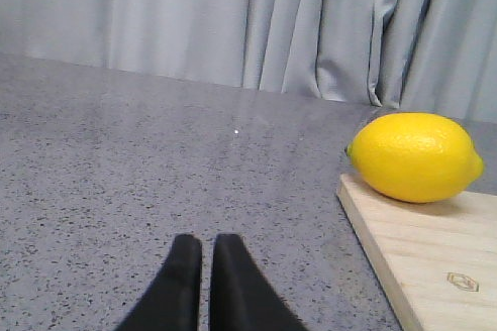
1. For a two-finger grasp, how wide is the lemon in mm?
76 millimeters
